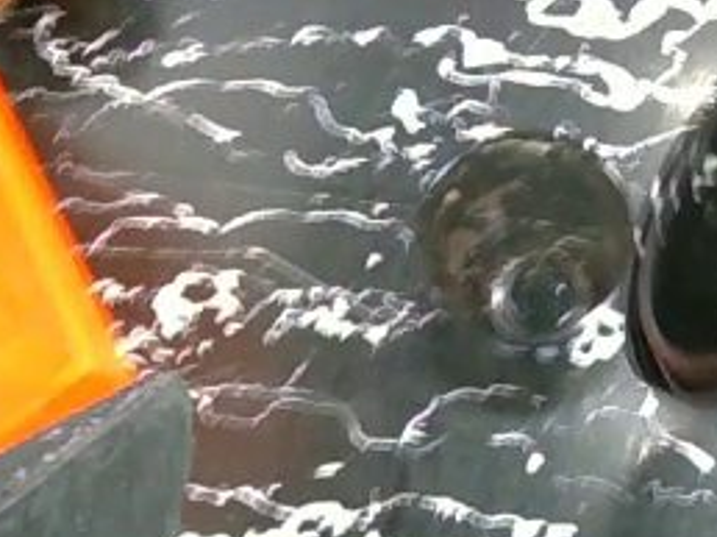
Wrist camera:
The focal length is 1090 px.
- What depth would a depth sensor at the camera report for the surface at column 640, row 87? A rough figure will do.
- 53 cm
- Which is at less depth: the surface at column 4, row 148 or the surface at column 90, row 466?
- The surface at column 90, row 466
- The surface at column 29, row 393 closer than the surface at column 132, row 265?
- Yes
